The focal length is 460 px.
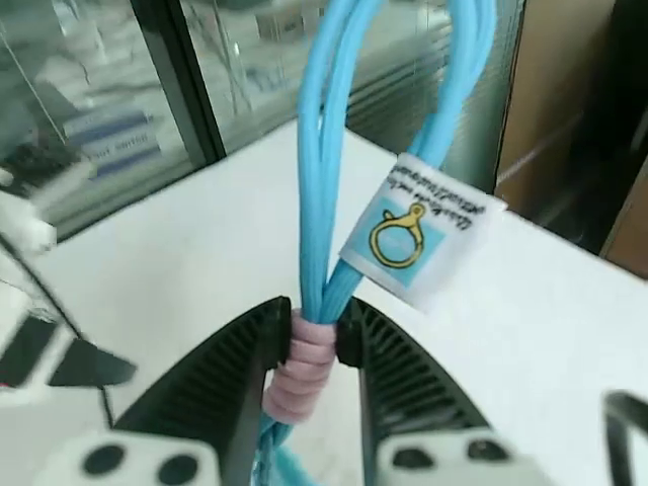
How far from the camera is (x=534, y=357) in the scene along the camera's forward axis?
0.422 m

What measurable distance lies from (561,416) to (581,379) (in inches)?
1.68

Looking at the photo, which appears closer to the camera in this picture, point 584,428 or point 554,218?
point 584,428

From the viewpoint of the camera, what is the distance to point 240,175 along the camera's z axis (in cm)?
65.2

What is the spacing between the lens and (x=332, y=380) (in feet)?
1.388

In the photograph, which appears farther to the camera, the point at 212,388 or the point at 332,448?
the point at 332,448

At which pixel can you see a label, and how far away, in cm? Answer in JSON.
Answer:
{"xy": [419, 229], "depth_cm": 11.6}

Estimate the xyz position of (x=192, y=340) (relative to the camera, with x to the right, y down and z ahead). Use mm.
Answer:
(-144, 100, 468)

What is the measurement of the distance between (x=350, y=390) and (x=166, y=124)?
0.484m

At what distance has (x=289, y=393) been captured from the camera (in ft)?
0.445

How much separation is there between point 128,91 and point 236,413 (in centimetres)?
64.4

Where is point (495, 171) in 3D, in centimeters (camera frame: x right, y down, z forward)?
(40.8, -18.1, 115.2)

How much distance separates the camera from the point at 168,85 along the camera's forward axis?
2.113ft

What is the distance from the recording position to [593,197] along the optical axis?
142.0cm

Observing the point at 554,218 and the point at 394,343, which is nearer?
the point at 394,343

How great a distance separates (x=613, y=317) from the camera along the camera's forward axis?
44.4 cm

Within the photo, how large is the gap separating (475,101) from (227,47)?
551 mm

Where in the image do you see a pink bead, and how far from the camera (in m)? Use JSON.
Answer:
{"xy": [296, 358], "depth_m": 0.132}

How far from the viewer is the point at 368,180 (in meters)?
0.619
